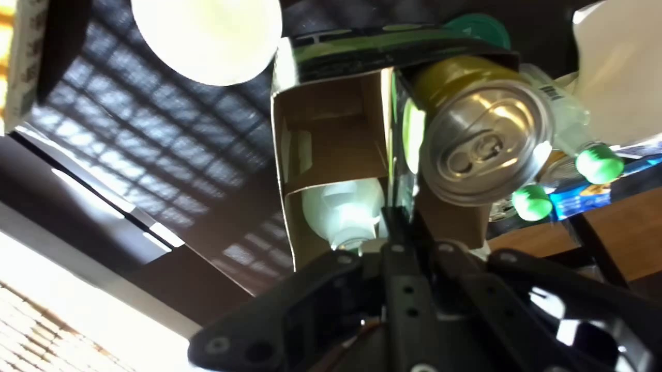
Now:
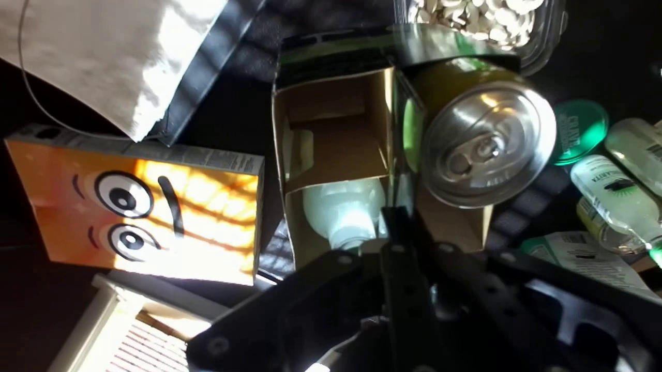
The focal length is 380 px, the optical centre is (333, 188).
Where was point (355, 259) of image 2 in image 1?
on the gripper
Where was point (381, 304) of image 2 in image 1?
on the gripper
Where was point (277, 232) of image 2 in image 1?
[71, 77]
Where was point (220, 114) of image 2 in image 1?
out of view
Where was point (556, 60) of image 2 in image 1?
out of view
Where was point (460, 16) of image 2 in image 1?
out of view
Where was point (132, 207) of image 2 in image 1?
out of view
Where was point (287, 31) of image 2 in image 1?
out of view
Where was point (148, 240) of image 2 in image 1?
out of view
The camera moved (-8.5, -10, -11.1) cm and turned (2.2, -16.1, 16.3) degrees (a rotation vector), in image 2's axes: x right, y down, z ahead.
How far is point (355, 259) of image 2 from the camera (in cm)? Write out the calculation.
Match in image 1: it moves with the camera, so can't triangulate
Depth by eye: about 12.0 cm
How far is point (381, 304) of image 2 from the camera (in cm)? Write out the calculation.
Match in image 1: it moves with the camera, so can't triangulate
Depth by eye: about 12.5 cm
